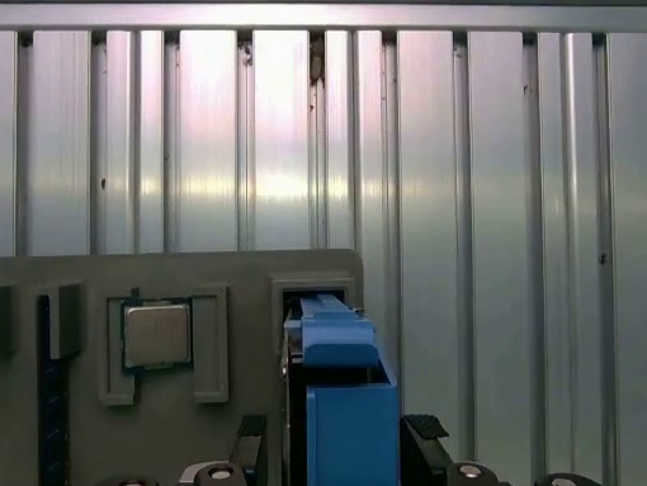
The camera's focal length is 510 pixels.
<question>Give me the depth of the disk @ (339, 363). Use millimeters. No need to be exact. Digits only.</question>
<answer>116</answer>
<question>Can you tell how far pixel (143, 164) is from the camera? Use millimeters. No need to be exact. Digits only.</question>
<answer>271</answer>
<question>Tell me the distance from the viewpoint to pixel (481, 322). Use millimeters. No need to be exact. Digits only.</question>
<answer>280</answer>
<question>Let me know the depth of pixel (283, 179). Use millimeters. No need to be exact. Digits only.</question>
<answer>275</answer>
